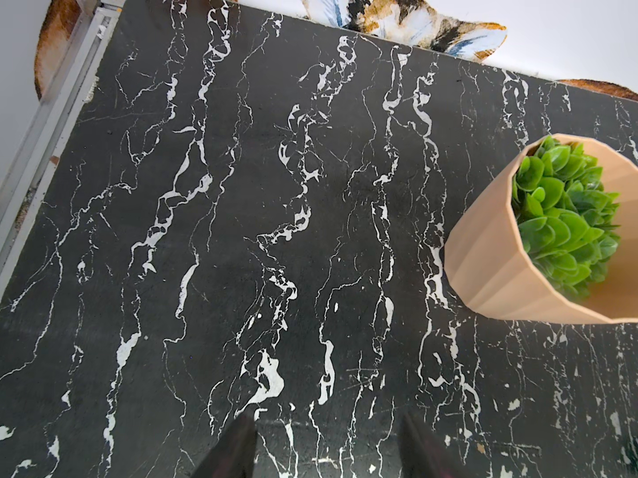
1. From the camera's view, which side of the gripper, right or left, is opposite the side the green plant at pixel (563,206) is on?
Left.
2. From which side should air be blown at the plant pot at pixel (498,283) to move it toward the photo's middle, right or left?
Right.
3. To close up the packing gap between the gripper and the potted plant at pixel (587,265), which direction should the potted plant at pixel (587,265) be pushed, as seen from the camera, right or left?
Left.
